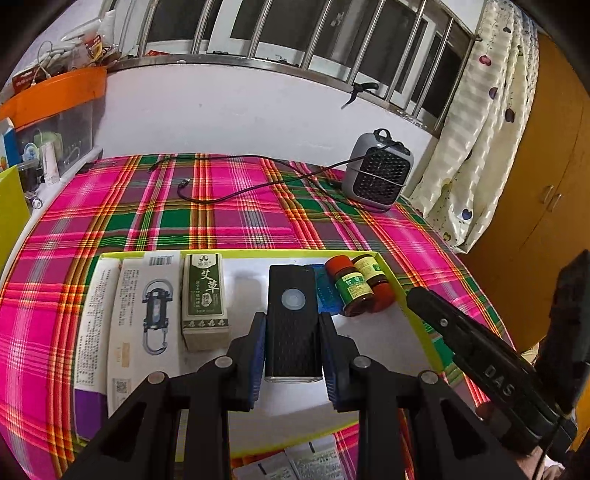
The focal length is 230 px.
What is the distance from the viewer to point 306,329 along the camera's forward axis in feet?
0.362

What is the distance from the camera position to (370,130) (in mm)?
583

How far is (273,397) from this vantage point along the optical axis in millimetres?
140

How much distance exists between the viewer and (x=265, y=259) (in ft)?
0.664

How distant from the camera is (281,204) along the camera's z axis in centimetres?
32.7

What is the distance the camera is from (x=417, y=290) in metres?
0.147

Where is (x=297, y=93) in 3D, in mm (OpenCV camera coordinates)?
(14, -424, 464)

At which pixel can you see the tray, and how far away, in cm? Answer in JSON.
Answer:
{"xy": [240, 254], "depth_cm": 19.0}

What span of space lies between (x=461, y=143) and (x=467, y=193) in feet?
0.590

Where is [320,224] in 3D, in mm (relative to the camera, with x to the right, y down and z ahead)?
(40, -49, 314)

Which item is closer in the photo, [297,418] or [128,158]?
[297,418]

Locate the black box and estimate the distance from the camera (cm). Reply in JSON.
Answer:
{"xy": [292, 318], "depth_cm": 11.4}

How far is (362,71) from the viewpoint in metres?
0.489

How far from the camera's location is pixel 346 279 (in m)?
0.203

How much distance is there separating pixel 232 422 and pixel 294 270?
112 mm

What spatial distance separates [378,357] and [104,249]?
0.984 ft

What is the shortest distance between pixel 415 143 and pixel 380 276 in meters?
0.706

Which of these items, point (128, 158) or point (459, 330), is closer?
point (459, 330)

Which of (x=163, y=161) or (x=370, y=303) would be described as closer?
(x=370, y=303)
